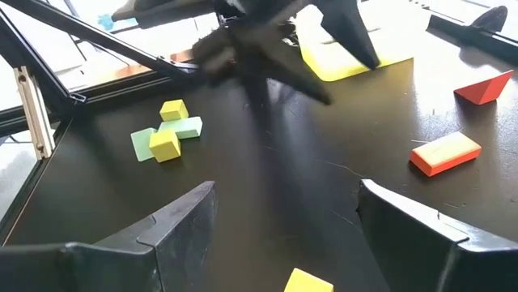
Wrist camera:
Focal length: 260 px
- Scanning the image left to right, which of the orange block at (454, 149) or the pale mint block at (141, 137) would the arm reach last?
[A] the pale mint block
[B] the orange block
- B
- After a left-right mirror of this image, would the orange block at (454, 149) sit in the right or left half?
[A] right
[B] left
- B
